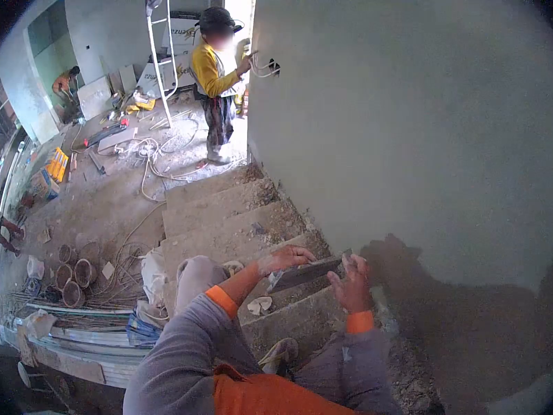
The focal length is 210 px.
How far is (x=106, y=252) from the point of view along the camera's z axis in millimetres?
1459

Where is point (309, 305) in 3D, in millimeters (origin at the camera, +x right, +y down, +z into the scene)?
(132, 398, 790)

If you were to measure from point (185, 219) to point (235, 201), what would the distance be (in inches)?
14.41

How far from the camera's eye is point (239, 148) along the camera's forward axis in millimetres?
2181

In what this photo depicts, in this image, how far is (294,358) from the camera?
0.64 m

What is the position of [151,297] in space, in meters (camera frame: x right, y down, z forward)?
(-0.884, 0.623, 1.202)

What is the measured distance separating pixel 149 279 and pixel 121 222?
763 mm

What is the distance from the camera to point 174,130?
7.165 ft

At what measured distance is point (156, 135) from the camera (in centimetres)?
211.5

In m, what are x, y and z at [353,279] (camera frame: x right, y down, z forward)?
(0.175, 0.164, 0.442)

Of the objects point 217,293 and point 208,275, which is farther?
point 208,275

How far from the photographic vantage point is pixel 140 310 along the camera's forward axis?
1.17 metres

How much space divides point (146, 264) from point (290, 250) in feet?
4.35

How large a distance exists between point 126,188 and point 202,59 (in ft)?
4.82

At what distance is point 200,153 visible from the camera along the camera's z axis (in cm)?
208.0

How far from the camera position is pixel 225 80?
3.544ft

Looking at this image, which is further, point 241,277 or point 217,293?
point 241,277

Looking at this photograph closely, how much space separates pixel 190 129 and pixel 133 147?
2.354 ft

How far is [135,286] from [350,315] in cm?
173.5

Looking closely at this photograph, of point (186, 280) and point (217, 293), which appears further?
point (186, 280)

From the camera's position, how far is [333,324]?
0.75m
